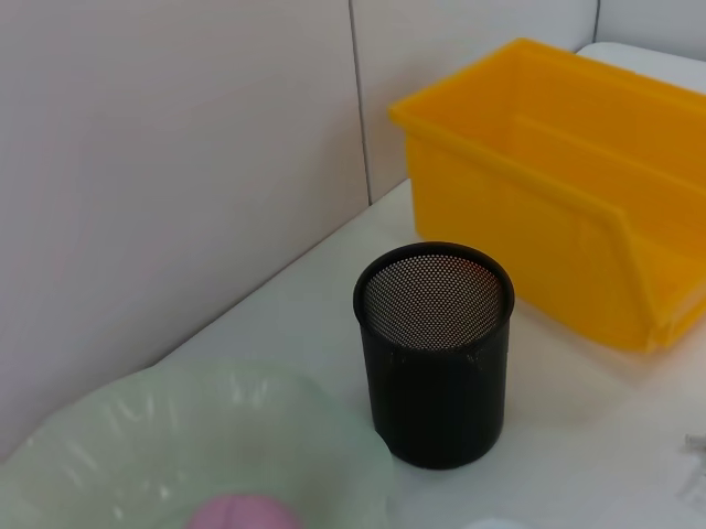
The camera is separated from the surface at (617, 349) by 0.435 meters.
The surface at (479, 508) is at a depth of 0.366 meters.
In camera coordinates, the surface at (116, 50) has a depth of 0.353 meters.
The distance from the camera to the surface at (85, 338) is 0.414 meters.
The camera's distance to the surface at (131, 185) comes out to 0.393 meters.
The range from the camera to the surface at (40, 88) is 0.331 meters.
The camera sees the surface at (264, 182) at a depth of 0.473 meters.
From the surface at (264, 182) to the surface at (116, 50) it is 0.145 meters.
